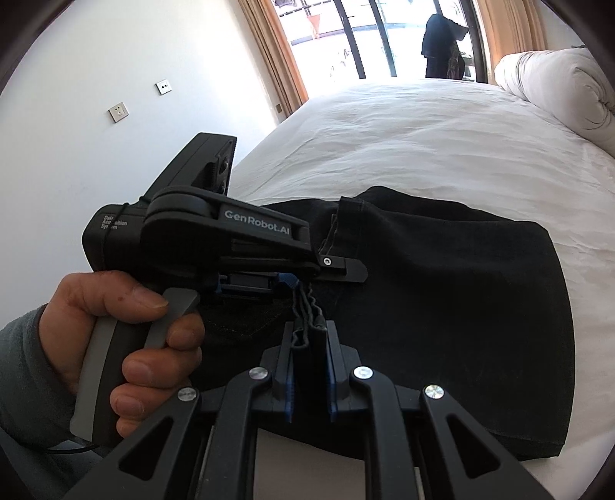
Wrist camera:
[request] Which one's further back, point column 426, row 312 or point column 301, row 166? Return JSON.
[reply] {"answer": "point column 301, row 166"}
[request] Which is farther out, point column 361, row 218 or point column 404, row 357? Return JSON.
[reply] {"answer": "point column 361, row 218"}
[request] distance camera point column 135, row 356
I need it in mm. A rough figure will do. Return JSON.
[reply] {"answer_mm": 84}
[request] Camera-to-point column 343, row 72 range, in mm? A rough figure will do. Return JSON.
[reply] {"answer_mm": 2124}
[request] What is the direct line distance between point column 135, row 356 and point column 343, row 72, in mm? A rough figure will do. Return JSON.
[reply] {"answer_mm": 3185}
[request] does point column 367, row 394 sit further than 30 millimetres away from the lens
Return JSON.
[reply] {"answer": true}
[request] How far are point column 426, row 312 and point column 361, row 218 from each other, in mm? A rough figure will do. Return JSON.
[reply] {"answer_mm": 101}
